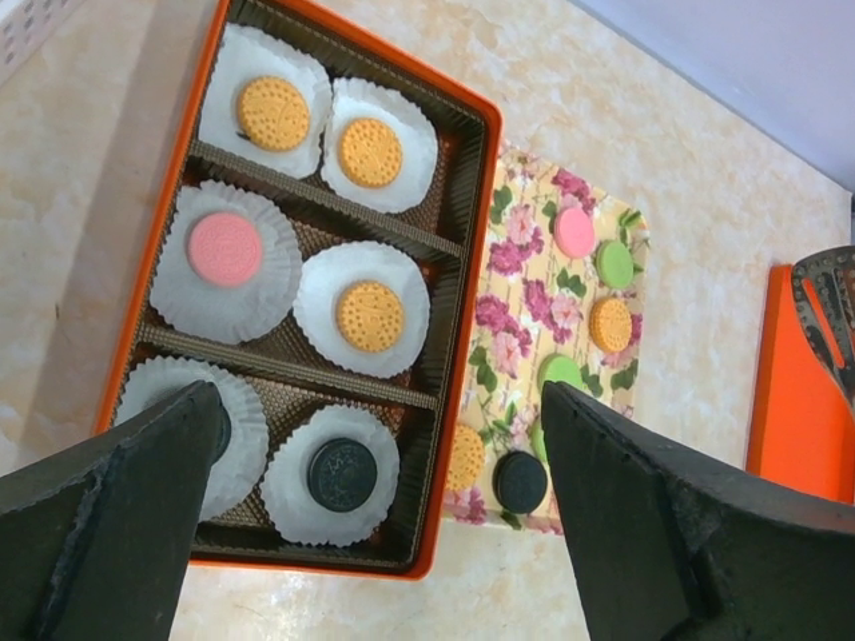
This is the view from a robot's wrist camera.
Comparing the orange box at x=303, y=26 with the flowered tray at x=544, y=287, which one lies closer to the fingertips of the gripper?
=> The orange box
which side of the image does the pink cookie at x=225, y=241 need to move toward to line up with the gripper?
=> Right
Is the claw currently positioned left of the black cookie at x=342, y=464? (yes/no)
=> No
relative to the pink cookie at x=225, y=241, is the black cookie at x=342, y=464 down or up in the photo
=> Down
